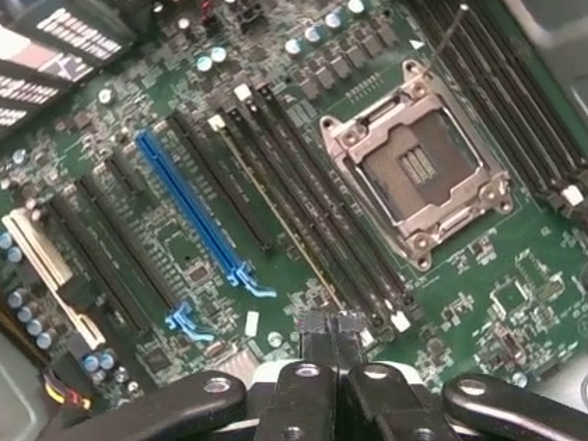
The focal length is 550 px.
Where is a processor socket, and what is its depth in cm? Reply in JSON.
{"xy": [413, 157], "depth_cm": 30.8}
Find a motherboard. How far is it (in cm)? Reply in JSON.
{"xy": [336, 132], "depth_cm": 30.6}
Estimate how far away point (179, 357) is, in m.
0.309
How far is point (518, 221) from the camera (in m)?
0.311
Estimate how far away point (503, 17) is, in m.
0.309
